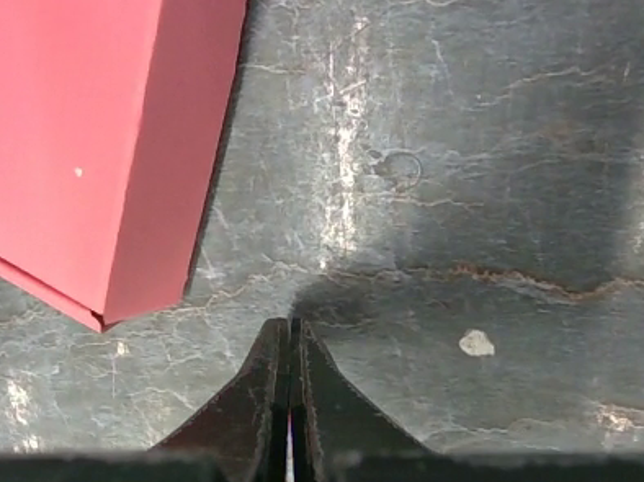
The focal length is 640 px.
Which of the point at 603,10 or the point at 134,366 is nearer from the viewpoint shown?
the point at 603,10

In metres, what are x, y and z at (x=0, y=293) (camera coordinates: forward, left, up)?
(0.189, 0.098, -0.016)

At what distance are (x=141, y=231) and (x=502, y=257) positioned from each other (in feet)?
0.25

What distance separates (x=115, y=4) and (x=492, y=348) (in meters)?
0.10

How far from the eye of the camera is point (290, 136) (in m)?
0.14

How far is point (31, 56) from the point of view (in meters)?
0.13

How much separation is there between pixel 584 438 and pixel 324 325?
61 millimetres

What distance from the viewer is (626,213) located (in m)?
0.12

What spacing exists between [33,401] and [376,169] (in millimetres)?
138

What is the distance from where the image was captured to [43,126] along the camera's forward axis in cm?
13.0

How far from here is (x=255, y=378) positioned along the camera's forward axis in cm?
10.6

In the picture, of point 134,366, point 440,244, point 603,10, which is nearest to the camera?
point 603,10

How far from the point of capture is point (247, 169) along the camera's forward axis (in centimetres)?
14.7

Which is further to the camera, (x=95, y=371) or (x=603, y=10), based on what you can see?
(x=95, y=371)

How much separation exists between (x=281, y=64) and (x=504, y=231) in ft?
0.19

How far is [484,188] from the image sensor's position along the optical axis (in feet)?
0.42

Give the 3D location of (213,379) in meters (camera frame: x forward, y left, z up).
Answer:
(0.169, 0.029, -0.037)

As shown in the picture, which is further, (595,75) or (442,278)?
(442,278)

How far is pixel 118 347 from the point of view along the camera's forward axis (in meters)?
0.18

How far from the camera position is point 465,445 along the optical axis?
14.7 centimetres

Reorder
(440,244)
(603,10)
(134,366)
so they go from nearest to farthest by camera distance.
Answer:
(603,10) < (440,244) < (134,366)

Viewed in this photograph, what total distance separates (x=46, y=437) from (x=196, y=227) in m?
0.10

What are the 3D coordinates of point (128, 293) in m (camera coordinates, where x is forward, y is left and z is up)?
(0.144, 0.044, -0.012)
